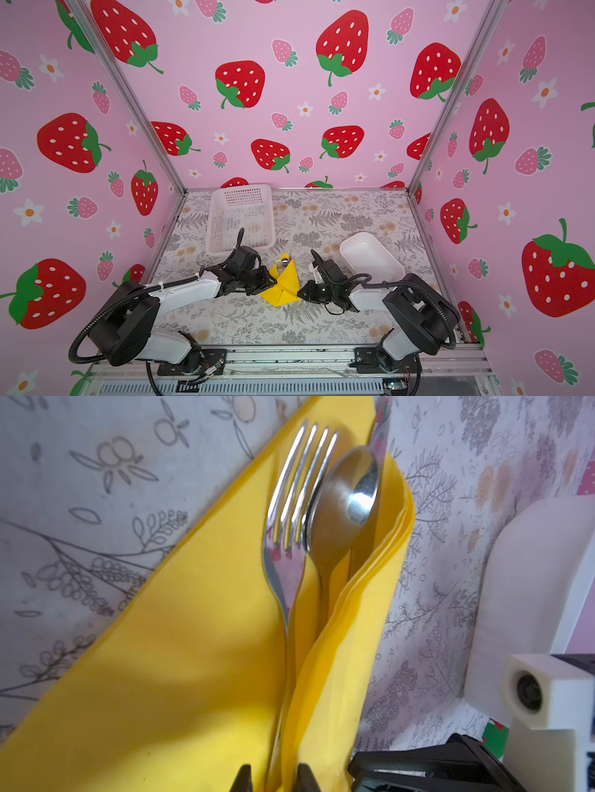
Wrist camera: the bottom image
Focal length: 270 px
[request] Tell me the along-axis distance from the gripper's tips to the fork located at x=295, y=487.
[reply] 1.9 in
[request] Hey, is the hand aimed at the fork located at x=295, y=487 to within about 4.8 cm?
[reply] no
